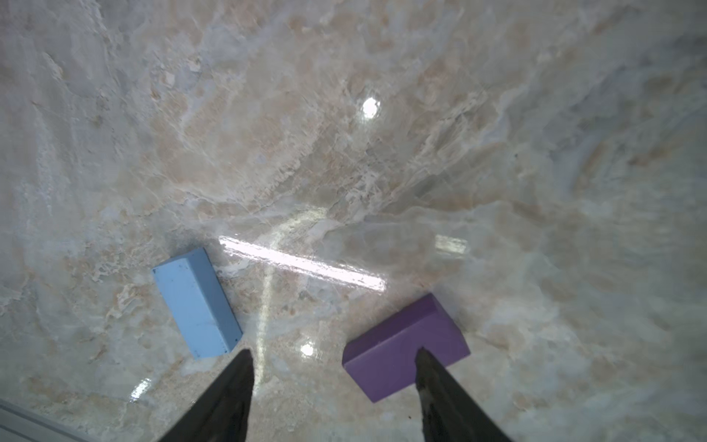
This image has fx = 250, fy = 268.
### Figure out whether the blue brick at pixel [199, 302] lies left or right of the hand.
Left.

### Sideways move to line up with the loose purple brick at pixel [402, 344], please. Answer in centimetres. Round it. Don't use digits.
Three centimetres to the right.

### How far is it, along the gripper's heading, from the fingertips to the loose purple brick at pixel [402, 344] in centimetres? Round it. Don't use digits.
Three centimetres.

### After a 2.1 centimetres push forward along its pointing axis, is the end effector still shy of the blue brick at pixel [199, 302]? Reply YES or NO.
YES.

